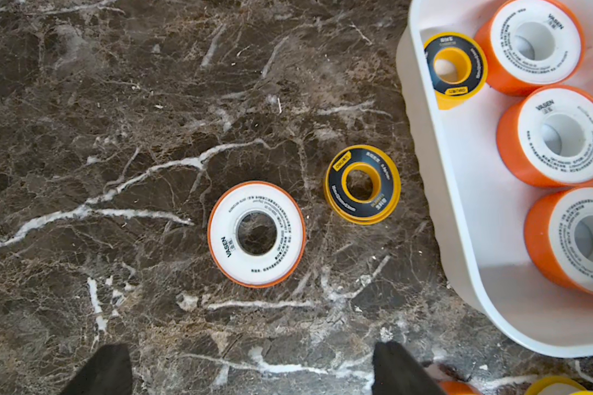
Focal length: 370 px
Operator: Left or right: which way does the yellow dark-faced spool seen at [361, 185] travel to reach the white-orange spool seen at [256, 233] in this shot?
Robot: Left
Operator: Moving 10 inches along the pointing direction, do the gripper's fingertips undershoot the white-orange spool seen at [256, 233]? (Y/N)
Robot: N
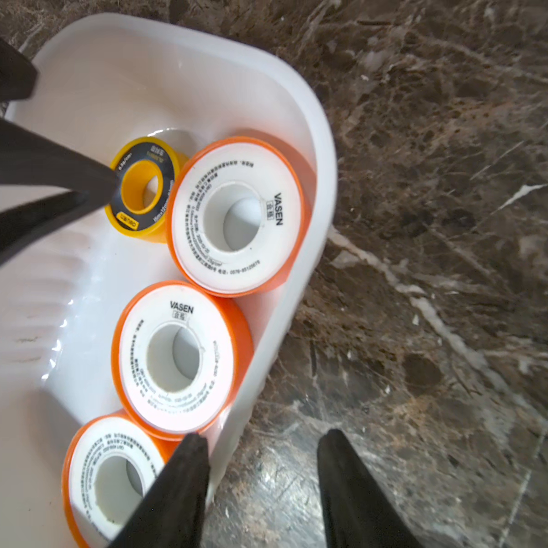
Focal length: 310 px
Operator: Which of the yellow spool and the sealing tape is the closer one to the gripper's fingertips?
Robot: The sealing tape
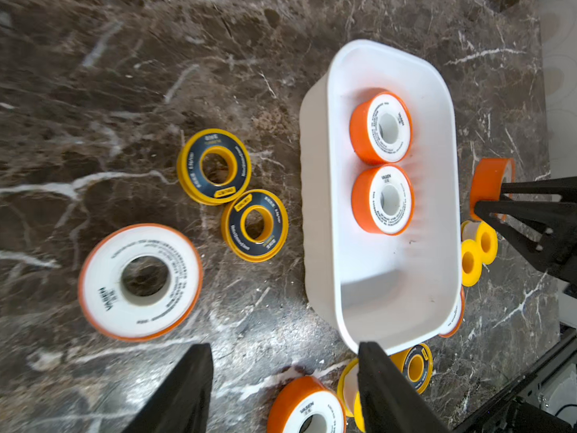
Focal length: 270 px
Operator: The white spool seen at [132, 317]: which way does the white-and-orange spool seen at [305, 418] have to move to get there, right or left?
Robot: Left
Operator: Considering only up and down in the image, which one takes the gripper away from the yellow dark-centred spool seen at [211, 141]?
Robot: Down
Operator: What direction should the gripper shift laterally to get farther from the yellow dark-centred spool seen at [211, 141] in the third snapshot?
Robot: Right
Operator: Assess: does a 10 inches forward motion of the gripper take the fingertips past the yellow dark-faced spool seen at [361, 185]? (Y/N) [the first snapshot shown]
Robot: Y
